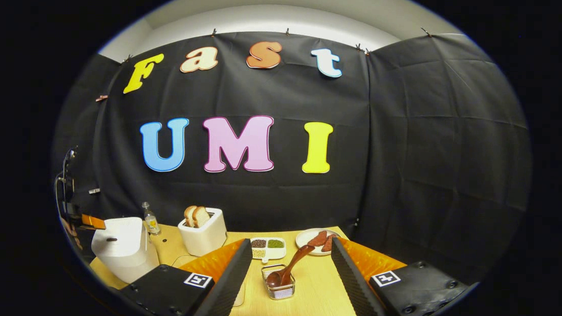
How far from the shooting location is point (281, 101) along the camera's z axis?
841 mm

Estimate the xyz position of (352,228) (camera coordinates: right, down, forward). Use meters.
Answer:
(0.483, 0.544, 0.944)

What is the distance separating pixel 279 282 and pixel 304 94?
96.7 cm

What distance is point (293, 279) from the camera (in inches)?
12.19

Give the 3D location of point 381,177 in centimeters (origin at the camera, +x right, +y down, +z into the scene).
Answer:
(59.5, 12.6, 83.8)

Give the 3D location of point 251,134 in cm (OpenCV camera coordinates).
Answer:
(-15.1, -13.9, 81.8)

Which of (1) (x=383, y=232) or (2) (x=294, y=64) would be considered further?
(2) (x=294, y=64)

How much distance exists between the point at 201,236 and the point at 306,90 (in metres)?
0.953

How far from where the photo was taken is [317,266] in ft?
1.473

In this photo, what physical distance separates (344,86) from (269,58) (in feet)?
1.696

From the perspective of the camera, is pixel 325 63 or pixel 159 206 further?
pixel 325 63

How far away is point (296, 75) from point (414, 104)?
703 millimetres

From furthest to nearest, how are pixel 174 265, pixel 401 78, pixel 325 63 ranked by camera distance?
1. pixel 325 63
2. pixel 401 78
3. pixel 174 265

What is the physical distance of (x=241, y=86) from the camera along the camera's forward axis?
2.609ft

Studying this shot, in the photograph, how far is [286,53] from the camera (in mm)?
837

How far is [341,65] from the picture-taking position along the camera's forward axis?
0.910m

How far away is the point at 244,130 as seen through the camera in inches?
31.89

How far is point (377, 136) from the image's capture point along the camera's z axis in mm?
888

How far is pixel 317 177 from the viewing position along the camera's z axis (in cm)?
88.7

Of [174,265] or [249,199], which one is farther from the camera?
[249,199]

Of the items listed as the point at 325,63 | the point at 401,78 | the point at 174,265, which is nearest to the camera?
the point at 174,265

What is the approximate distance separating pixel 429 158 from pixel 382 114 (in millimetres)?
440

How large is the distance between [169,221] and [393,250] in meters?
1.319
